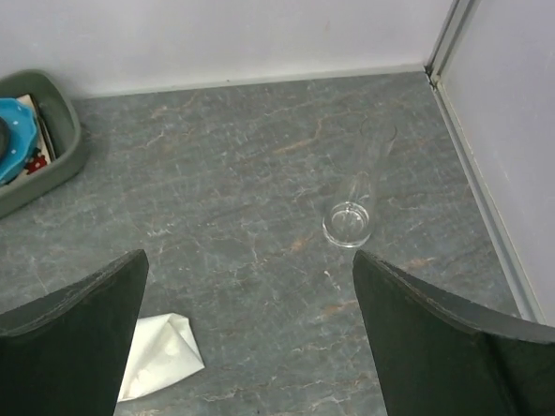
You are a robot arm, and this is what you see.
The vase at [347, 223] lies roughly 39.6cm from the fingertips.
